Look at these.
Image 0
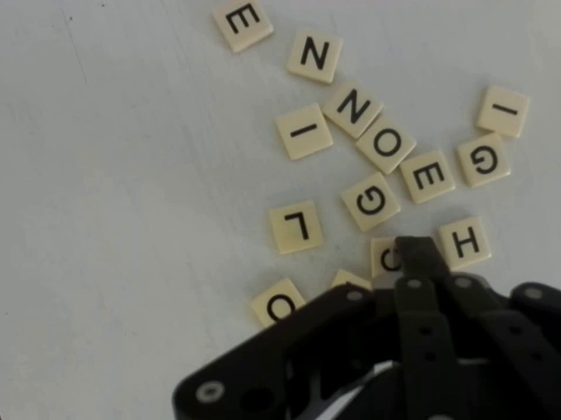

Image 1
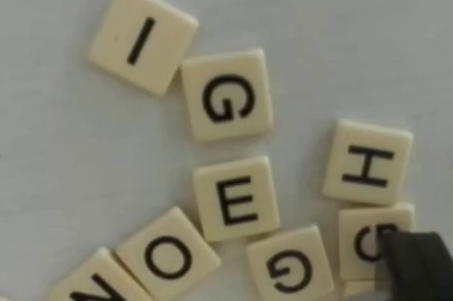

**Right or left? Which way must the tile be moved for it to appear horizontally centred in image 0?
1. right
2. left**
2. left

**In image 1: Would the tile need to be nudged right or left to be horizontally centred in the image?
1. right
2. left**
1. right

